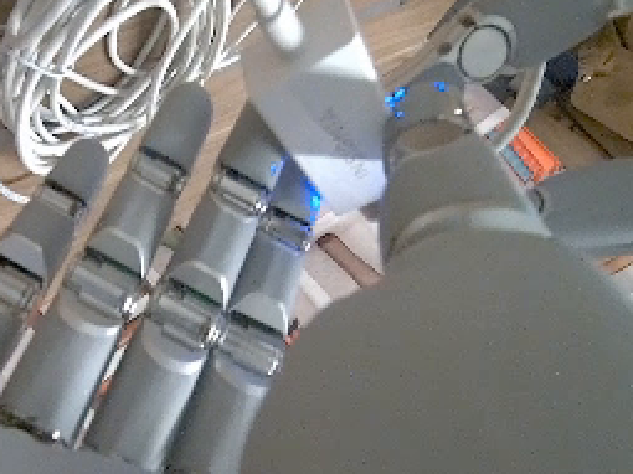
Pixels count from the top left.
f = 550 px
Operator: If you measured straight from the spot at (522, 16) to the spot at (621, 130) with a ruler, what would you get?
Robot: roughly 178.5 cm
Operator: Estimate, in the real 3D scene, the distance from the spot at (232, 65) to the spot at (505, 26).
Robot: roughly 38.1 cm
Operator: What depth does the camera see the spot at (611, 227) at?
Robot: roughly 14.8 cm
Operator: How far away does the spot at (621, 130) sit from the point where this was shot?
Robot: roughly 180.2 cm
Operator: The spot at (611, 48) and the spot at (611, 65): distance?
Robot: roughly 4.0 cm
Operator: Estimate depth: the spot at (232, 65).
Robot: roughly 51.8 cm
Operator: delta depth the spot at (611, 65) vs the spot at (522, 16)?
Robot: roughly 162.6 cm
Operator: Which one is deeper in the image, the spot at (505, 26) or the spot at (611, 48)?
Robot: the spot at (611, 48)
